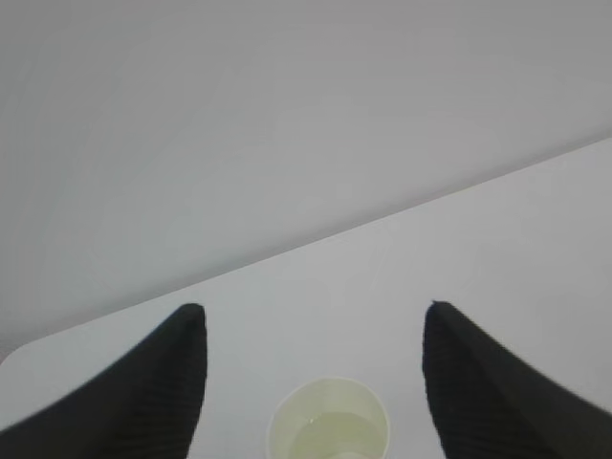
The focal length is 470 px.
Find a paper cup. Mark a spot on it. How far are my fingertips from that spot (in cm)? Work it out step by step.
Where the fingertips would meet: at (315, 337), depth ≈ 12.0 cm
Paper cup: at (329, 421), depth ≈ 31.0 cm
Forward = object depth − fingertip depth = 31.0 − 12.0 = 19.0 cm
Right of the fingertips ≈ 1.3 cm
Down from the fingertips ≈ 10.4 cm
Straight-line distance = √(forward² + right² + down²) = √(19.0² + 1.3² + 10.4²) = 21.7 cm
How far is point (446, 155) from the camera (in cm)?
59.8
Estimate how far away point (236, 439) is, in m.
0.380
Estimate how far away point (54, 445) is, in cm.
6.3
